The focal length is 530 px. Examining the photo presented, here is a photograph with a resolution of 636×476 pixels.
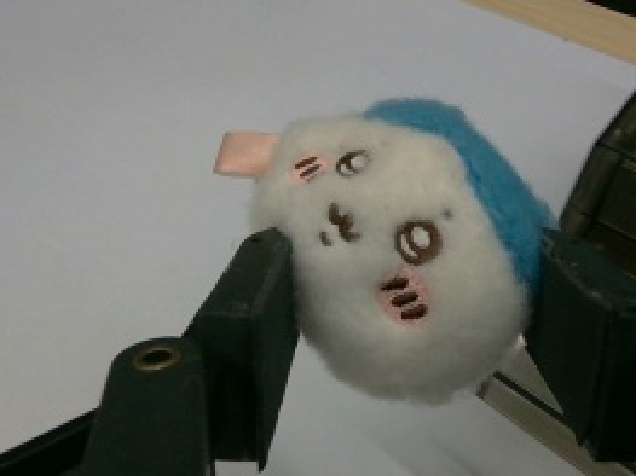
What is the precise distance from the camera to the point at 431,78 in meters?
0.340

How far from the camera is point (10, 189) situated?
30.9 cm

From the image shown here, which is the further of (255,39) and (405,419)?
(255,39)

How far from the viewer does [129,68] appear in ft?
1.220

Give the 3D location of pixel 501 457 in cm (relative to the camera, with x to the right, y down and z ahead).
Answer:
(7.1, 8.5, 19.8)

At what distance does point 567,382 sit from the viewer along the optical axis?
73mm

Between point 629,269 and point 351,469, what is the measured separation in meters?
0.126

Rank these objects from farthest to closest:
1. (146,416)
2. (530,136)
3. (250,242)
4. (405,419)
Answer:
(530,136)
(405,419)
(250,242)
(146,416)

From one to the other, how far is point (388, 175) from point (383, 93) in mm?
273

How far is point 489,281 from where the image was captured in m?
0.071

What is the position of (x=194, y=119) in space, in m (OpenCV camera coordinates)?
(-0.075, -0.074, 0.333)

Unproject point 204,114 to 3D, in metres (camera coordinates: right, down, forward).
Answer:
(-0.070, -0.077, 0.335)

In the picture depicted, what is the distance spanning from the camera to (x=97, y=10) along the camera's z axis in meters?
0.422

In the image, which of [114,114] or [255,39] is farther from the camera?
[255,39]

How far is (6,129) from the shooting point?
13.46 inches

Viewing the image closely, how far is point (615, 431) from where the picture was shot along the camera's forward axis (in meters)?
0.067

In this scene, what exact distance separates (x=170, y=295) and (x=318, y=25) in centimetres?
23.7

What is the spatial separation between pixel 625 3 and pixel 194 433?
1845 mm

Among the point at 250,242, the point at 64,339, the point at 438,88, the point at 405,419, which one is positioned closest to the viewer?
the point at 250,242

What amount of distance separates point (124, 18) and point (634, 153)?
0.383 meters

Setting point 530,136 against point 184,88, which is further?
point 184,88

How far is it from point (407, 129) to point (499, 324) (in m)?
0.033

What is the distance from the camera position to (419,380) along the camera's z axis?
0.073 m
